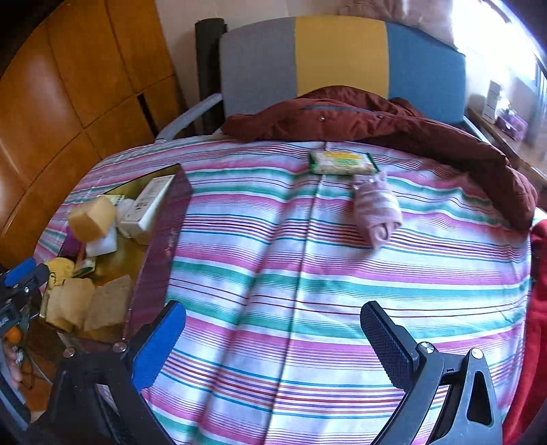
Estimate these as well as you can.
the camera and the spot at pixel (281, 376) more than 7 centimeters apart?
yes
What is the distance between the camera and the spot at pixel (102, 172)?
52.9 centimeters
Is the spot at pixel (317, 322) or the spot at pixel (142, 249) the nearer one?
the spot at pixel (317, 322)
